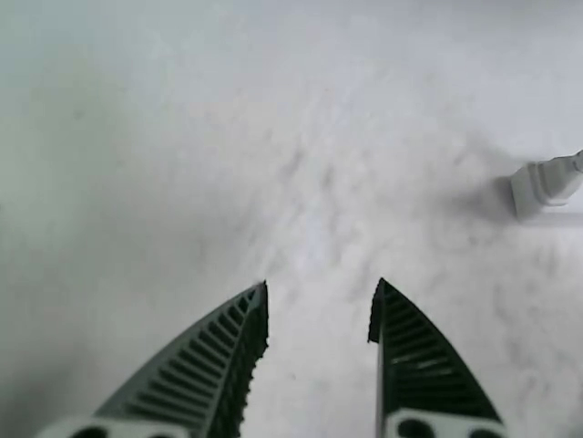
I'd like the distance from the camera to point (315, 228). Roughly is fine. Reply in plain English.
In this image, the depth of point (315, 228) is roughly 7 inches.
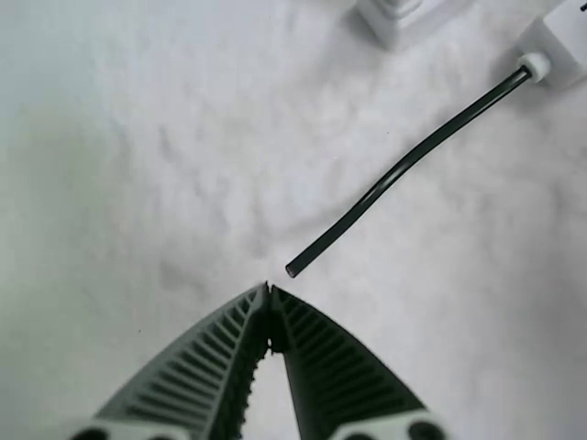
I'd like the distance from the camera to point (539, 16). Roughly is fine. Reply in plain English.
In this image, the depth of point (539, 16) is roughly 6 inches.
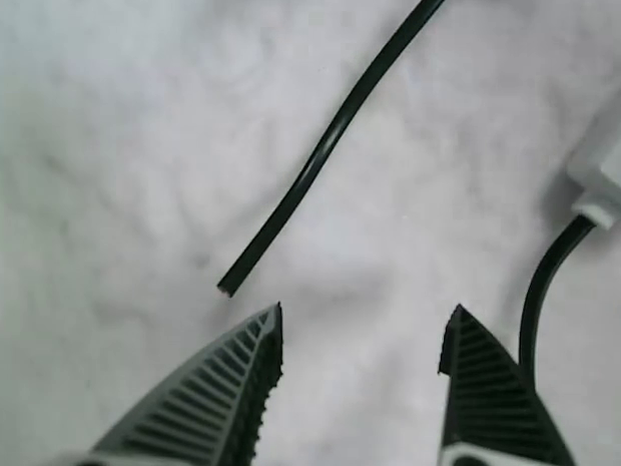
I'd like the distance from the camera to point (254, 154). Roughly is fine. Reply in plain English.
In this image, the depth of point (254, 154) is roughly 5 inches.
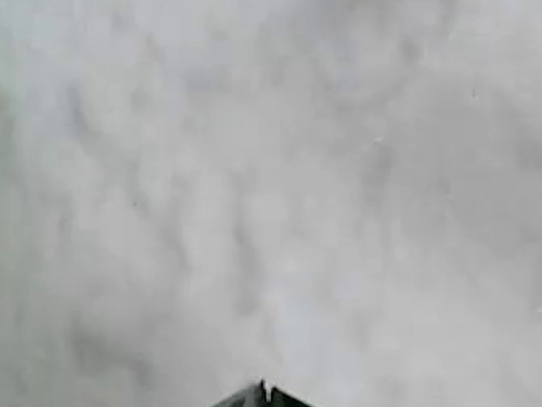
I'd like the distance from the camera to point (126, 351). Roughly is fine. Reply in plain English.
In this image, the depth of point (126, 351) is roughly 6 inches.
